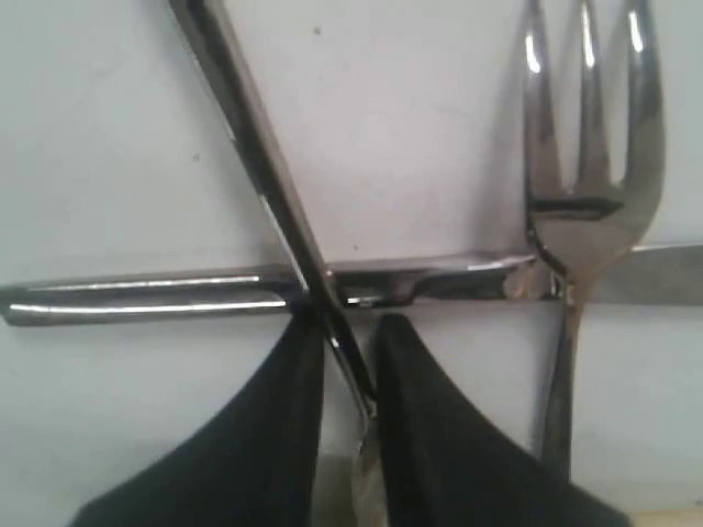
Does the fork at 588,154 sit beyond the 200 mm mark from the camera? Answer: No
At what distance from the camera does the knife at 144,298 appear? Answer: About 108 mm
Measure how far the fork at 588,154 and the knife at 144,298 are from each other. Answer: About 90 mm
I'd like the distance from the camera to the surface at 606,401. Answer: About 131 mm
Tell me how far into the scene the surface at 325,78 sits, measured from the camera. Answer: About 97 mm
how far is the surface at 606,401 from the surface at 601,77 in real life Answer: About 78 mm
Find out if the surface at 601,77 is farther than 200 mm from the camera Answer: No
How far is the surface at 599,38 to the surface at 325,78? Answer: About 48 mm
